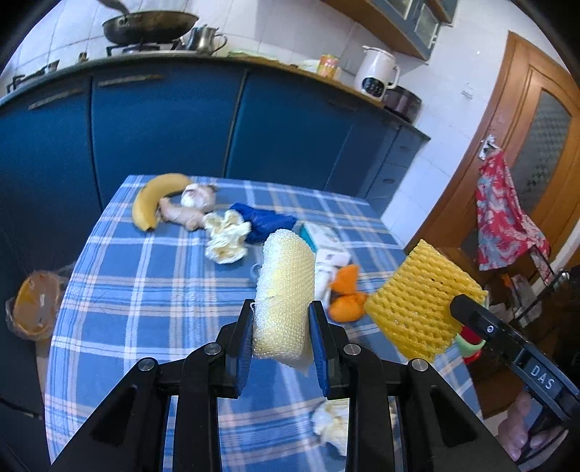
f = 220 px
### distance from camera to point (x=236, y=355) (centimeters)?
Somewhere near 7.5 cm.

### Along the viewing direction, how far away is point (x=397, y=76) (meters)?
The depth is 0.767 m.

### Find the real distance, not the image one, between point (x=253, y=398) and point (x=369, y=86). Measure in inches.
Just about 45.9 in.

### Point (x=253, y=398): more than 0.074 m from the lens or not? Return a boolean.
true

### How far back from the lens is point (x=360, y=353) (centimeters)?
Close to 7.4 cm.

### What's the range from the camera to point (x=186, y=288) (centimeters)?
About 23.0 cm.

